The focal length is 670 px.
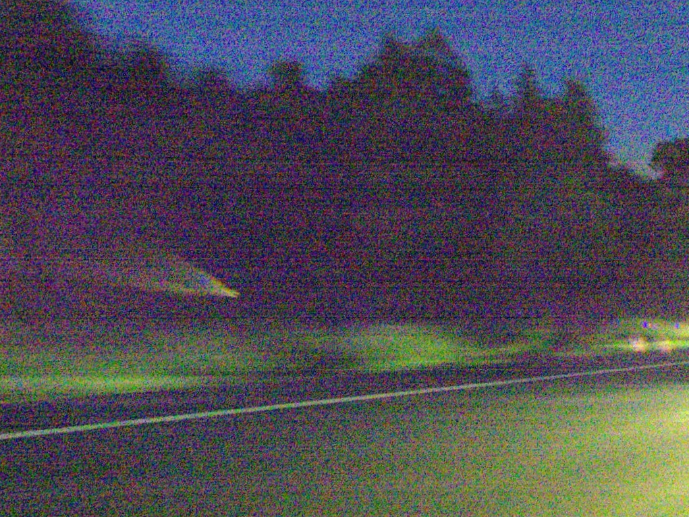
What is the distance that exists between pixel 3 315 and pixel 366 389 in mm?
7959

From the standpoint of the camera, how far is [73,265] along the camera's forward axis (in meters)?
16.7

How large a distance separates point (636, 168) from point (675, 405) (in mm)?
59307

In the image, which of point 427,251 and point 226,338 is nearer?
point 226,338

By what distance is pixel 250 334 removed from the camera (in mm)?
14904

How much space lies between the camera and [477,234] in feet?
86.5

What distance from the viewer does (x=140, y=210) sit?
17.6 m

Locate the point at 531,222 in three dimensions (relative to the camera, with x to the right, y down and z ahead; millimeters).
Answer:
(7863, -1481, 27459)

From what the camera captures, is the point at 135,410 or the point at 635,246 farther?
the point at 635,246

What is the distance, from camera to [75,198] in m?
19.0

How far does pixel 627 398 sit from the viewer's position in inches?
385

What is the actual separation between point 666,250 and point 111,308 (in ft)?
84.6

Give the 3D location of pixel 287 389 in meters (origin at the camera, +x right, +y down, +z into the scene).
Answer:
(-0.92, 2.11, 11.29)

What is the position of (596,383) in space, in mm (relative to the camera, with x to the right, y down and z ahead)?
(4587, 2180, 11676)

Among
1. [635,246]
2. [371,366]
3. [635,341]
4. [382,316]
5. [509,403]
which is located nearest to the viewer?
[509,403]

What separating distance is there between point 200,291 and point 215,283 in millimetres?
818

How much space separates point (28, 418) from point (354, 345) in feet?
25.7

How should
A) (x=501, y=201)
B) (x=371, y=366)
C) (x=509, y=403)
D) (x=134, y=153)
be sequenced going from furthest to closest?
(x=501, y=201) → (x=134, y=153) → (x=371, y=366) → (x=509, y=403)

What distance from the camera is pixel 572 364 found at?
596 inches

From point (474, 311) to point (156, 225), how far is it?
10.1m

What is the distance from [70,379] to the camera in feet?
37.2

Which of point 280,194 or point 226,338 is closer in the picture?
point 226,338

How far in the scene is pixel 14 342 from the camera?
1243 centimetres
